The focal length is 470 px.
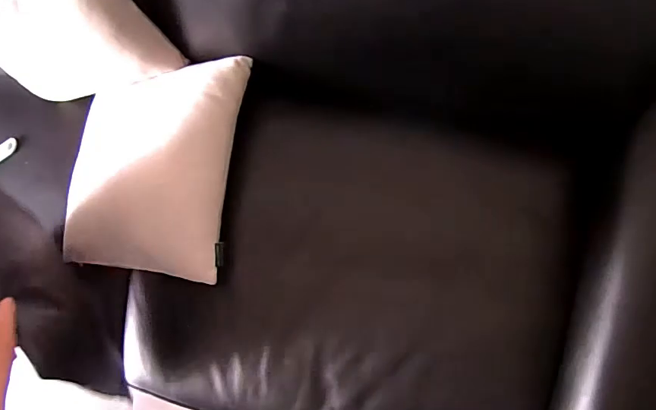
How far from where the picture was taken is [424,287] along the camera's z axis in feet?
2.68

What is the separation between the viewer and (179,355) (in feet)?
2.95

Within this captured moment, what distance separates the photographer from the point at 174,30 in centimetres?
84.3

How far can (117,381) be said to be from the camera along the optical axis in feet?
2.78

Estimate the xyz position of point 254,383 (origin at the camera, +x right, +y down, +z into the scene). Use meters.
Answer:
(-0.149, 0.322, 0.826)

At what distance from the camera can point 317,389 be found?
0.80 metres

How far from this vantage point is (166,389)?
2.972 ft

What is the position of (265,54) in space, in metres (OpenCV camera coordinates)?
(-0.127, -0.281, 0.837)

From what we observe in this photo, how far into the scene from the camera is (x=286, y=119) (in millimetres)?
896

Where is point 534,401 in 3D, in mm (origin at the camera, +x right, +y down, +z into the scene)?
(386, 368, 762)

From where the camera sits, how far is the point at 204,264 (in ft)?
2.63

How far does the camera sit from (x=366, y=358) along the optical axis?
31.43 inches
